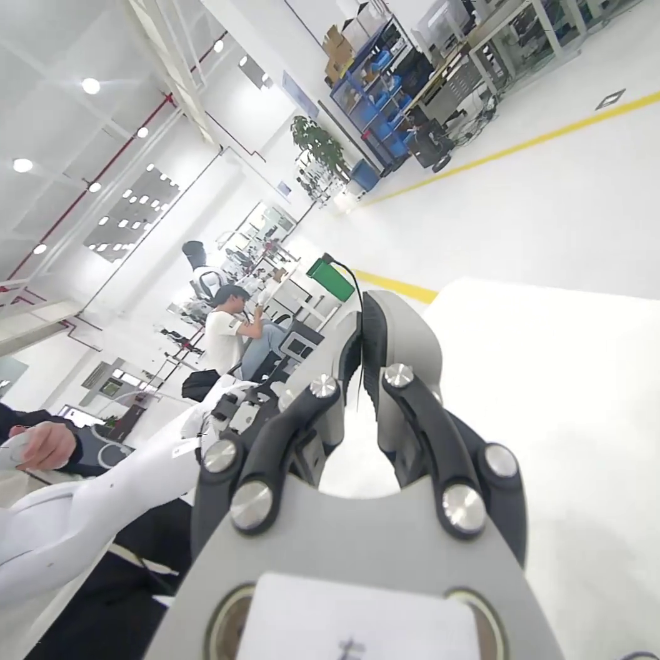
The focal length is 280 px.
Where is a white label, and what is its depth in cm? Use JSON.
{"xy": [299, 617], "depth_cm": 4.5}
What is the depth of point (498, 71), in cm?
324.4
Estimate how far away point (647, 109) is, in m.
1.484
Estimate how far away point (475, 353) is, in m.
0.459
